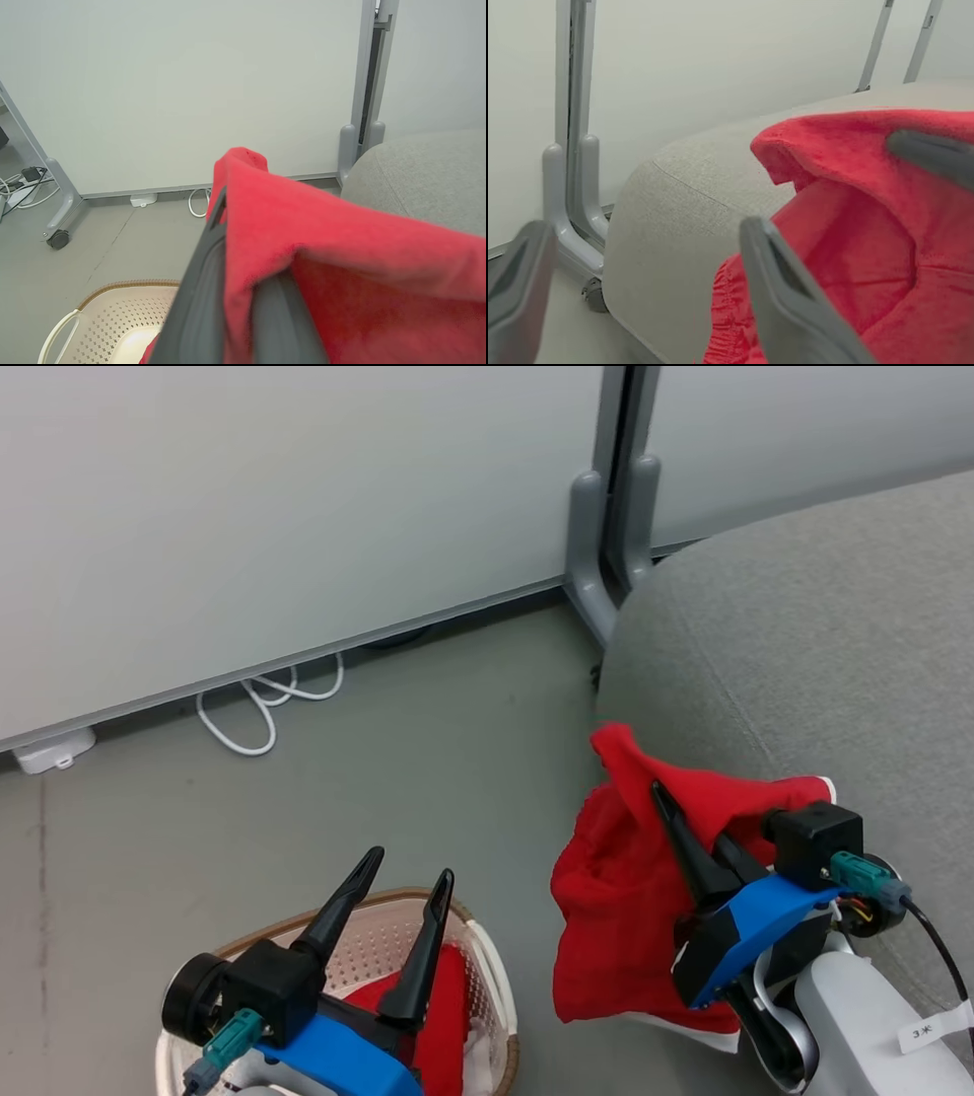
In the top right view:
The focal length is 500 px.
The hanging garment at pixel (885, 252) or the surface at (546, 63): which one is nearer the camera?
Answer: hanging garment at pixel (885, 252)
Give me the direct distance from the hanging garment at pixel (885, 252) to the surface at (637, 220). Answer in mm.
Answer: 403
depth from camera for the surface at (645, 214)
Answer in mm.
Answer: 568
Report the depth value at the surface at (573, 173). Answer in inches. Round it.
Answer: 34
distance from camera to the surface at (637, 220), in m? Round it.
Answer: 0.58
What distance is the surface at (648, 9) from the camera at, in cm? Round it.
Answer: 85
